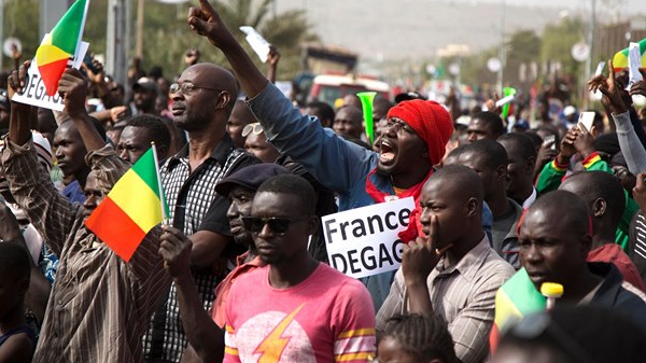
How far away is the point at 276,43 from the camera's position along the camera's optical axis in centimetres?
7931

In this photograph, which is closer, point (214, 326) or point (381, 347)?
point (381, 347)

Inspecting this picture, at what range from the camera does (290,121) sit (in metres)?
10.5

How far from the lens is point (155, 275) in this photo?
34.1 ft

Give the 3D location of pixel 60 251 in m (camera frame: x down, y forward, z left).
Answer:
(0.34, 11.59, 1.28)

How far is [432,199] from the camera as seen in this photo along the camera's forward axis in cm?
934

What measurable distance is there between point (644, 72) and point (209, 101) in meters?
5.12

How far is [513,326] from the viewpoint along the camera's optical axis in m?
4.01

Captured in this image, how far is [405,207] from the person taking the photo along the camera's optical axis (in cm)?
1021

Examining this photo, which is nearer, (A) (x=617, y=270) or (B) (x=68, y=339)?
(A) (x=617, y=270)

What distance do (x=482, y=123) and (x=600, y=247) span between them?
24.9 ft

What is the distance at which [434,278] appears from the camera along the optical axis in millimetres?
9188

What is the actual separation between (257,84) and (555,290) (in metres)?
3.15

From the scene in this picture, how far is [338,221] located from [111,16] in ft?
94.0

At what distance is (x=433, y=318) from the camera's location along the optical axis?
25.1 ft

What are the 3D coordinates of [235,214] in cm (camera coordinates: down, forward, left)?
(14, 998, 37)

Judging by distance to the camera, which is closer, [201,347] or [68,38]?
[201,347]

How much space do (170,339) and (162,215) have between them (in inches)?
50.3

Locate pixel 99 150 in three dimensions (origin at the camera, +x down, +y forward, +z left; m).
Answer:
(-0.14, 10.89, 1.02)

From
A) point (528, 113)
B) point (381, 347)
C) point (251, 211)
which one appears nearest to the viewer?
point (381, 347)

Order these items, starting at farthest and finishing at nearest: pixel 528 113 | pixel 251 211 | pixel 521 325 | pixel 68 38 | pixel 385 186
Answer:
pixel 528 113
pixel 68 38
pixel 385 186
pixel 251 211
pixel 521 325

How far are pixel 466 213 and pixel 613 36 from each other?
61.0 meters

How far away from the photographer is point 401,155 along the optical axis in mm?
10969
